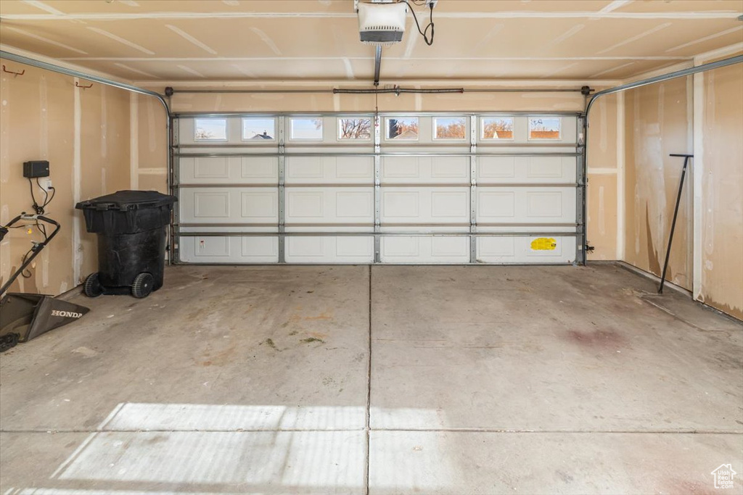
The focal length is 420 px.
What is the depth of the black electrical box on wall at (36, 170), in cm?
394.1
